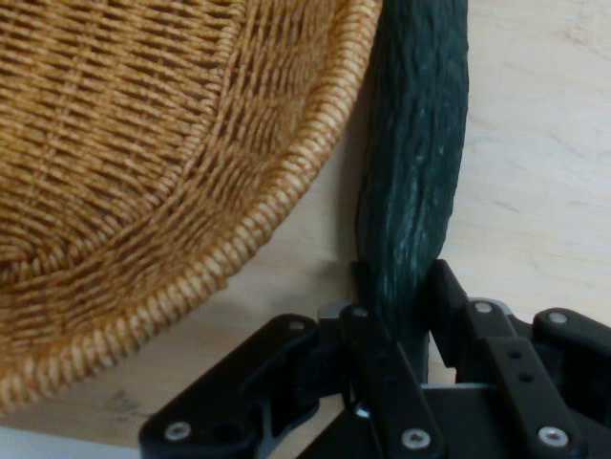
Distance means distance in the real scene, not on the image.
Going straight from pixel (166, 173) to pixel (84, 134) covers 3.3 centimeters.
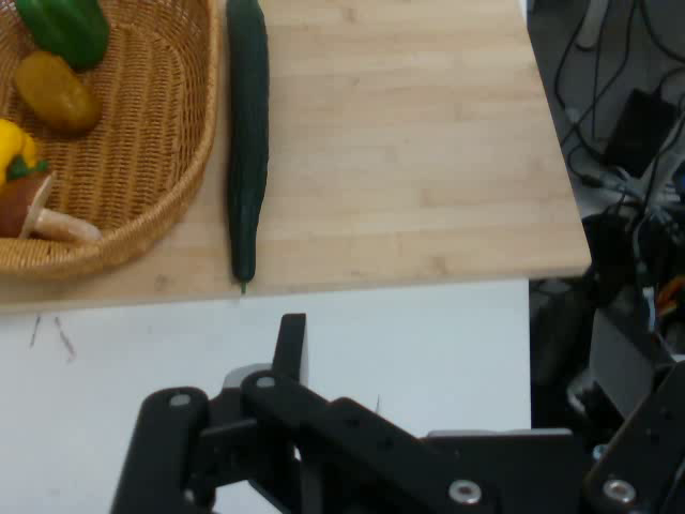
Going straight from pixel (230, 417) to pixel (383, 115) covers 54.2 centimeters.
